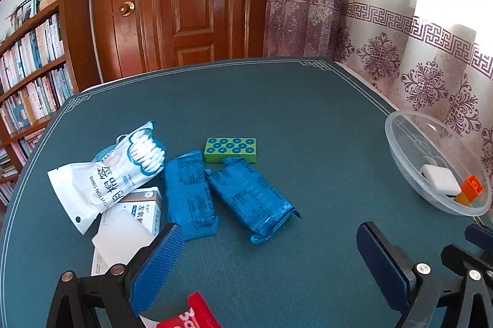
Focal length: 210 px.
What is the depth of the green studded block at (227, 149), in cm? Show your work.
Actual size ≈ 6.1 cm
Edge pixels: (204, 149), (256, 150)
Apparent size = √((256 − 204)² + (150 − 149)²) = 52 px
Depth = focal length × actual size ÷ apparent size = 210 × 6.1 ÷ 52 = 24.6 cm
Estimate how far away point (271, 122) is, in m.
0.31
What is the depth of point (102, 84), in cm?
40.4
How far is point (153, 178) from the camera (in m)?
0.21
